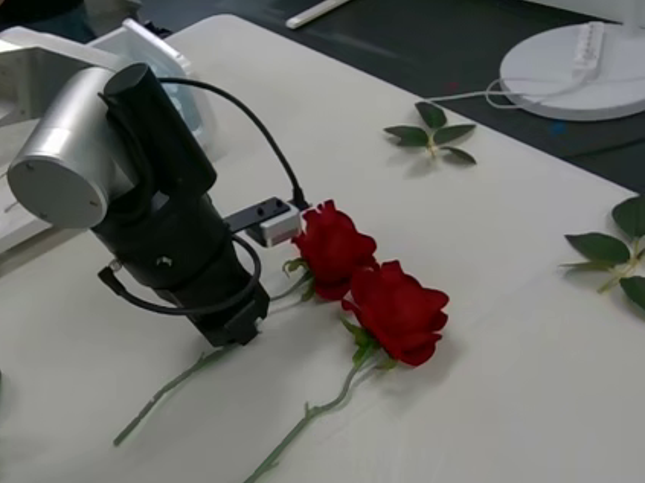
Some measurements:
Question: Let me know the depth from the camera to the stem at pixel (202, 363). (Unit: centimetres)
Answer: 56.9 cm.

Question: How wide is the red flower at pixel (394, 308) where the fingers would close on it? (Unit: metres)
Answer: 0.086 m.

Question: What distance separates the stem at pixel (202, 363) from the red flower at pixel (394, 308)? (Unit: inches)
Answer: 7.6 in.

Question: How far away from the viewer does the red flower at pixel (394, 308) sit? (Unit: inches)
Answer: 19.4 in.

